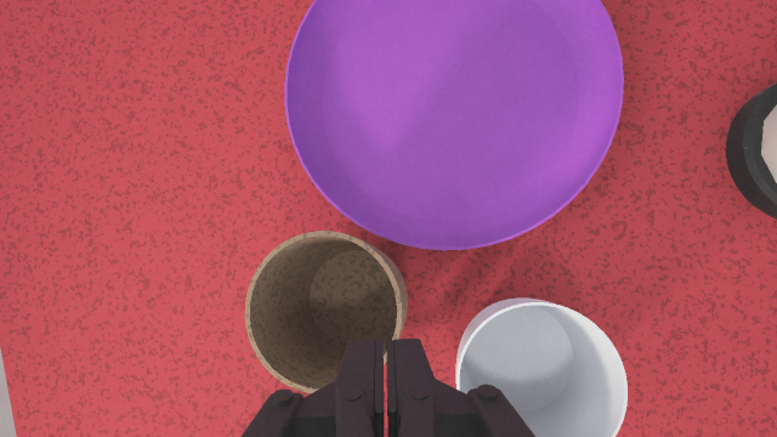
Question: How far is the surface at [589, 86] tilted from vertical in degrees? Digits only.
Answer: 60

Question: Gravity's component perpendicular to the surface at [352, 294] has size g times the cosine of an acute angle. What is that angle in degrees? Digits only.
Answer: 0

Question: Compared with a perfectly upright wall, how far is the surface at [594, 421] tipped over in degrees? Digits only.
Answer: 1

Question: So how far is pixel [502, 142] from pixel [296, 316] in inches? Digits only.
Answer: 6.6

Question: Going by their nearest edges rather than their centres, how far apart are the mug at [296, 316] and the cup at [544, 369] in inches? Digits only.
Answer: 1.2

